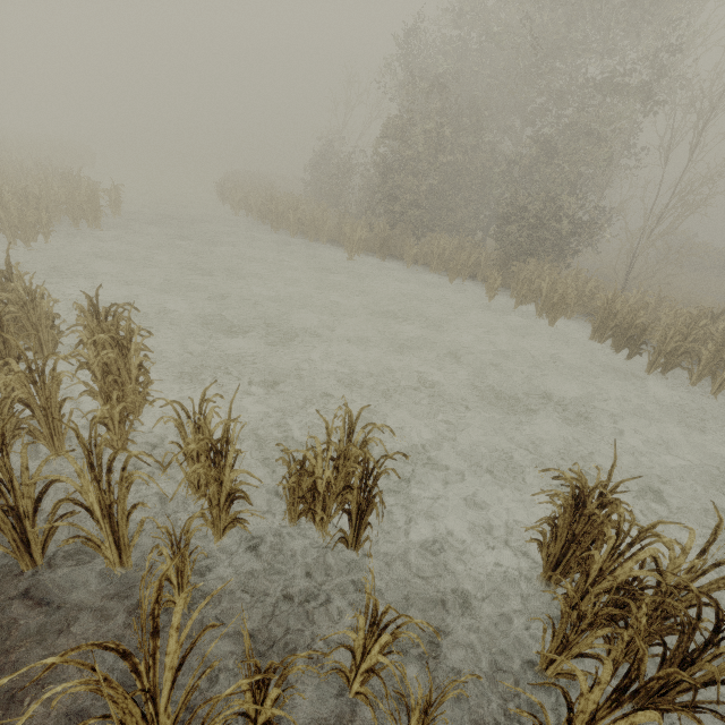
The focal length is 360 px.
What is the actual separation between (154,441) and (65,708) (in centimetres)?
327

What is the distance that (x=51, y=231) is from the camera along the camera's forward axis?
43.1 ft

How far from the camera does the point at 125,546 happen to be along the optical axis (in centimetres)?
372

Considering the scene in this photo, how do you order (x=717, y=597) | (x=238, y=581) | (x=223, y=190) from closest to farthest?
1. (x=238, y=581)
2. (x=717, y=597)
3. (x=223, y=190)

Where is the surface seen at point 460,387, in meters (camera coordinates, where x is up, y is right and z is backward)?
(-0.61, 2.33, -8.63)

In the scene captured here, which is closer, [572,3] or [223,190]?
[572,3]

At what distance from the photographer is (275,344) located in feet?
30.0

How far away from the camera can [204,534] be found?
4.41 meters

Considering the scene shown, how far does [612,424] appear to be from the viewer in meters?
8.19

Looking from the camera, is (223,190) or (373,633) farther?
(223,190)

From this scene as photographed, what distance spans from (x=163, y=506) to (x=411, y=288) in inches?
505

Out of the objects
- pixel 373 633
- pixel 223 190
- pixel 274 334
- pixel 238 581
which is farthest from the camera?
pixel 223 190

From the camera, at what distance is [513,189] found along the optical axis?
18.0 meters

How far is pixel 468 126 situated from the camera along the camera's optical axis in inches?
757

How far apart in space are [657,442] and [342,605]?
768 centimetres

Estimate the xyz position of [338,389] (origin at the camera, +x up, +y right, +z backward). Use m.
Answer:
(-0.57, -0.52, -7.79)

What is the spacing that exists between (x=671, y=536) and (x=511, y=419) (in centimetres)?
305

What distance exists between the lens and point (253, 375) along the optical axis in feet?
25.4

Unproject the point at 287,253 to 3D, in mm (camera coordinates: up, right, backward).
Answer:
(5263, -3627, -17453)

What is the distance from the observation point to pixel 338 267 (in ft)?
54.4

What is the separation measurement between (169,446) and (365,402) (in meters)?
3.62

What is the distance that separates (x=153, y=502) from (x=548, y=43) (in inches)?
923

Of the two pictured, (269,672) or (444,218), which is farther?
(444,218)
